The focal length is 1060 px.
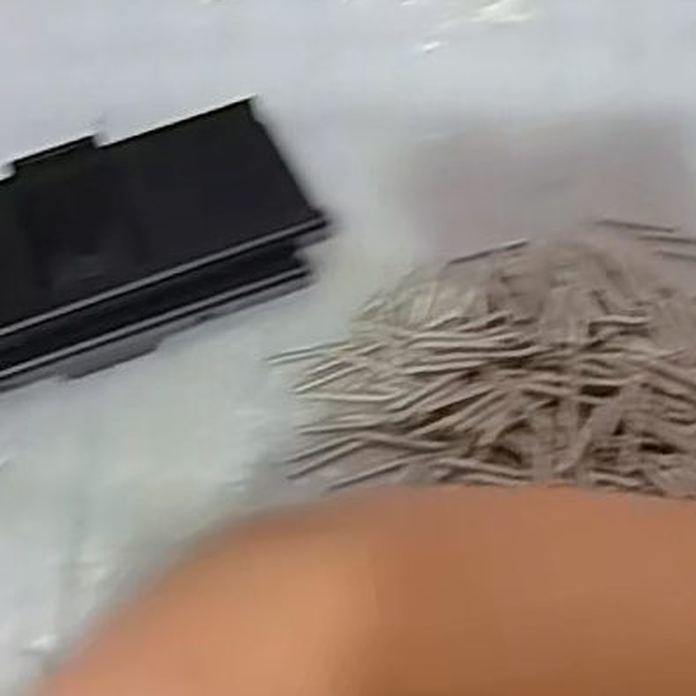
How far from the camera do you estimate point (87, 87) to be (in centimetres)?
48.2

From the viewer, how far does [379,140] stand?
459 millimetres

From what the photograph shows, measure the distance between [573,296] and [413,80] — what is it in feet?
0.445

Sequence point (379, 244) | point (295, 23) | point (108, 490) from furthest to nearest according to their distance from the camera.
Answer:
point (295, 23) > point (379, 244) > point (108, 490)

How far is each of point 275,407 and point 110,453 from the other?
0.064 metres

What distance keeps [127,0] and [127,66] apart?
38 millimetres

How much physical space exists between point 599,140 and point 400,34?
0.105 m

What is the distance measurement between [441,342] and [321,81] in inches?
5.82

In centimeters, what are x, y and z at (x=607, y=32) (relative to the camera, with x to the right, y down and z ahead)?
(12.1, -14.7, 48.6)

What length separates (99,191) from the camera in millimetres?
409

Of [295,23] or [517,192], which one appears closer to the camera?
[517,192]

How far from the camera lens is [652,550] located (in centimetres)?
23.2

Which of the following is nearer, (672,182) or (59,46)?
(672,182)

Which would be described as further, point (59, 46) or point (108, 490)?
point (59, 46)

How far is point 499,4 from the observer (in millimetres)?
495

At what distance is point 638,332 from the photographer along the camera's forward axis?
393mm

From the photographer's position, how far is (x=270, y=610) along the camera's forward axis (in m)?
0.217

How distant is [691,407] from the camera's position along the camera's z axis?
0.371 m

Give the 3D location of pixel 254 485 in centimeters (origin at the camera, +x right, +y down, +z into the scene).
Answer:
(-3.4, 4.9, 38.9)

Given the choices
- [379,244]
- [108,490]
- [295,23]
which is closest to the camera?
[108,490]

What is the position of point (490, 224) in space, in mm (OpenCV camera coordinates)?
(58, -51, 432)

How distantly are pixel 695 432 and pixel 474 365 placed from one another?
7.8 cm

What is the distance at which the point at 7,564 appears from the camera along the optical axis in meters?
0.384
